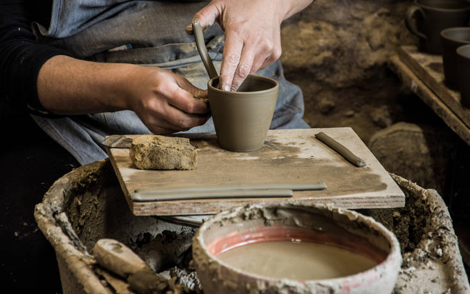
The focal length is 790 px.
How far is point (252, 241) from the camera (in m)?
0.825
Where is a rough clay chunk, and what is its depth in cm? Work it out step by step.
Position in the image: (163, 153)
Opposite edges: (130, 150), (197, 156)
Apparent span = √((197 - 130)² + (156 - 150)²) = 67 px
Actual span ≈ 8.3 cm
Depth = focal length × actual span / apparent span = 790 × 8.3 / 67 = 97.9 cm
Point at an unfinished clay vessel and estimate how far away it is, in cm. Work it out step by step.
Position in the image: (243, 113)
Opposite edges: (227, 149), (259, 75)
Apparent span = √((259 - 227)² + (149 - 75)²) = 81 px
Actual span ≈ 10.5 cm
Depth = focal length × actual span / apparent span = 790 × 10.5 / 81 = 102.4 cm
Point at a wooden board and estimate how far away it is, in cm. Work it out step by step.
Position in the image: (266, 168)
Opposite edges: (117, 176), (383, 171)
Apparent span = √((383 - 117)² + (176 - 171)²) = 266 px
Actual span ≈ 33.1 cm
Depth = focal length × actual span / apparent span = 790 × 33.1 / 266 = 98.3 cm
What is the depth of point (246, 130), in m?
1.032
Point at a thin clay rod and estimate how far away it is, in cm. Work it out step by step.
Position in the image: (236, 187)
Opposite edges: (134, 191), (324, 186)
Apparent span = √((324 - 134)² + (191 - 186)²) = 190 px
Actual span ≈ 22.6 cm
Depth = focal length × actual span / apparent span = 790 × 22.6 / 190 = 94.0 cm
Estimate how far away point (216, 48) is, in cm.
126.1
